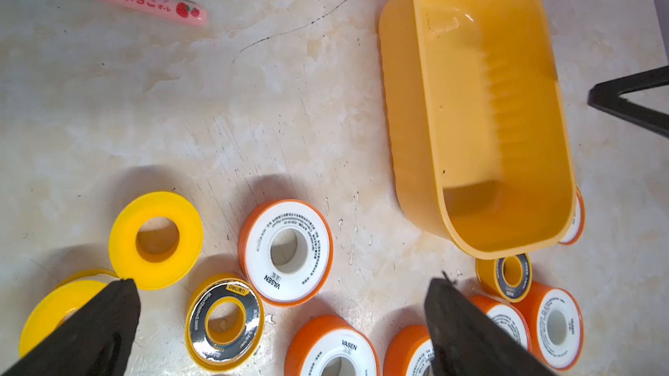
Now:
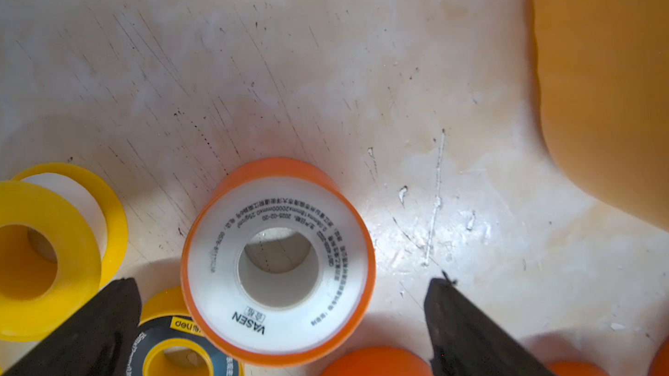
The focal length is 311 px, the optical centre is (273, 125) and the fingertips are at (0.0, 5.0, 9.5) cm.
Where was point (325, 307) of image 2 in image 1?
[309, 273]
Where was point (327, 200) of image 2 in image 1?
[313, 216]
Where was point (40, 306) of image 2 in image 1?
[166, 268]
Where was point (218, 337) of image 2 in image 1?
[257, 291]
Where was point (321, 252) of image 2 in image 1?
[309, 242]
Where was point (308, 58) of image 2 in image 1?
[301, 150]
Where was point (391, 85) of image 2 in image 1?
[336, 168]
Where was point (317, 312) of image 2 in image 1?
[305, 276]
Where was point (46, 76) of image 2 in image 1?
[170, 141]
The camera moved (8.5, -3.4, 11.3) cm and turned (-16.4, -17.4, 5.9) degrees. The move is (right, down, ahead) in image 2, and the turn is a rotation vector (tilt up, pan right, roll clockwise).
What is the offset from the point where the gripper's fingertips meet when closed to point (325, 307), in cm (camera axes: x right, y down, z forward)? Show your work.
Match in image 1: (309, 273)
Lens distortion: small
Corrected for the turn = (309, 273) rotated by (16.4, 17.4, -5.9) degrees = (415, 173)
Parallax in y = 173 - 307 = -134 px
Pixels from centre = 173 - 125 = 48 px
Depth = (focal length · move down - pixels from centre · move ahead) / parallax = (311 · (-3.4) - 48 · 11.3) / (-134) = (-1057.4 - 542.4) / (-134) = -1599.8 / (-134) = 11.9 cm
Right of the camera ≈ 2.0 cm
Down from the camera ≈ 6.5 cm
Offset = (right, down, depth) - fingertips = (2.0, 6.5, 11.9) - (0.0, 5.0, 9.5) = (2.0, 1.5, 2.4) cm
Between the fingers? no
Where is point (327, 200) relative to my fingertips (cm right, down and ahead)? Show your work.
Match in image 1: (313, 216)
Lens distortion: small
Corrected for the turn = (313, 216) rotated by (16.4, 17.4, -5.9) degrees = (418, 118)
Parallax in x = 418 - 327 = 91 px
Pixels from centre = 418 - 273 = 145 px
Depth = (focal length · move right - pixels from centre · move ahead) / parallax = (311 · 8.5 - 145 · 11.3) / 91 = (2643.5 - 1638.5) / 91 = 1005 / 91 = 11.0 cm
Right of the camera ≈ 1.9 cm
Down from the camera ≈ 2.5 cm
Offset = (right, down, depth) - fingertips = (1.9, 2.5, 11.0) - (0.0, 5.0, 9.5) = (1.9, -2.5, 1.5) cm
Between the fingers? no
